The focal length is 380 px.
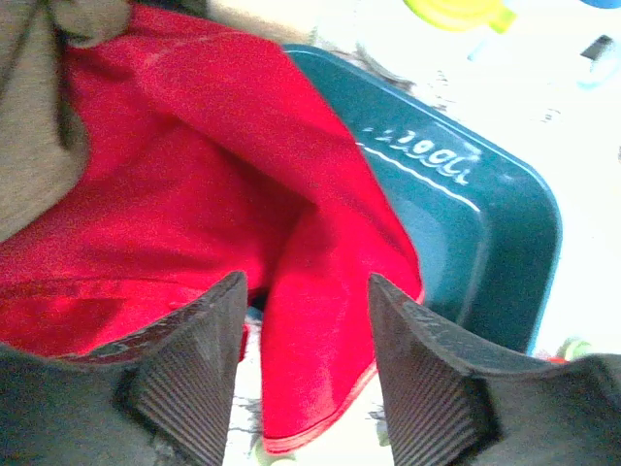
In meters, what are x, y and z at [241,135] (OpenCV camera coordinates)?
(-0.033, -0.047, 0.181)

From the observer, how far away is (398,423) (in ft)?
0.33

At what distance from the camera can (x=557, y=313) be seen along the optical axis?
0.33 m

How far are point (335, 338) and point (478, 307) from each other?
0.17m

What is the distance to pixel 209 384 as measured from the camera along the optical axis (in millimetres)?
95

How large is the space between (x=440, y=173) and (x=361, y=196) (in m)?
0.12

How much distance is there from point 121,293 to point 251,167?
88 mm

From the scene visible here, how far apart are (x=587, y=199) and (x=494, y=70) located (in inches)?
5.90

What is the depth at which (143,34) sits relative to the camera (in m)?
0.23

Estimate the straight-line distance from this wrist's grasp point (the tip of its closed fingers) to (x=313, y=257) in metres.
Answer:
0.02

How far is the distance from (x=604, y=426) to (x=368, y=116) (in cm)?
24.8

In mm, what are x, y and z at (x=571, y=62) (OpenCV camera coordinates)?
(215, -141, 308)

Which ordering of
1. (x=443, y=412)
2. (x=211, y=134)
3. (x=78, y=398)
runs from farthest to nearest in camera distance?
(x=211, y=134), (x=443, y=412), (x=78, y=398)

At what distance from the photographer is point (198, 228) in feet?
0.59

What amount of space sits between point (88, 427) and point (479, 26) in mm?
291

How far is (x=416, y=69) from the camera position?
308 millimetres

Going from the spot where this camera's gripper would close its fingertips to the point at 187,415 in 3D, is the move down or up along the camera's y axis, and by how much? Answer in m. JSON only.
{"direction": "down", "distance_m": 0.020}

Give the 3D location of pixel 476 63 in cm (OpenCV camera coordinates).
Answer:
(13.0, -13.3, 29.3)

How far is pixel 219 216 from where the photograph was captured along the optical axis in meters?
0.19

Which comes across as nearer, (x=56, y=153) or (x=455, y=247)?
(x=56, y=153)

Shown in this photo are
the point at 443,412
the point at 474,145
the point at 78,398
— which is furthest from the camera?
the point at 474,145

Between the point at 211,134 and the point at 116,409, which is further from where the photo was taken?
the point at 211,134

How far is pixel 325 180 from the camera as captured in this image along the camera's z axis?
0.18m

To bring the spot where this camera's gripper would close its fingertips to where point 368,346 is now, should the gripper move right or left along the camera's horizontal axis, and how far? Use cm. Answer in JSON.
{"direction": "right", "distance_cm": 3.8}

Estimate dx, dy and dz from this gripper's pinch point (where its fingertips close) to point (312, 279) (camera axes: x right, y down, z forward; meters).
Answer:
(0.007, 0.002, 0.017)

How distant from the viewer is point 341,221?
172 millimetres

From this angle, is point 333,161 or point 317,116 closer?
point 333,161
